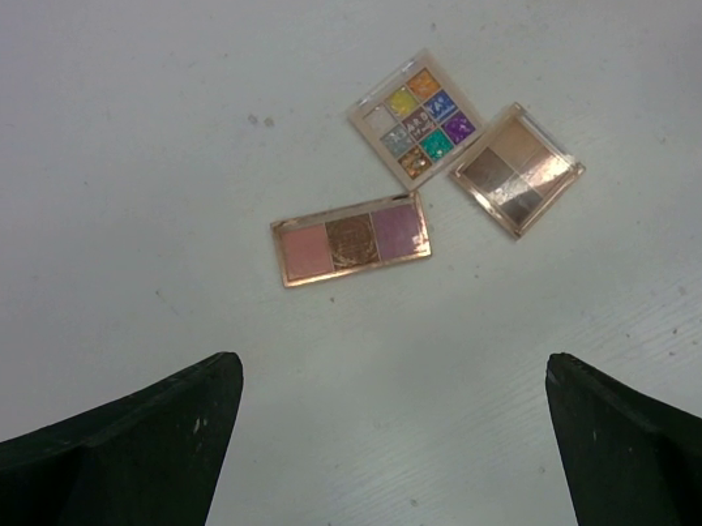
Horizontally, the tan palette at column 517, row 171 is offset from the gripper to the right.
Projected onto the approach axis, the distance from the fingertips to the tan palette at column 517, row 171 comes to 21.4 centimetres.
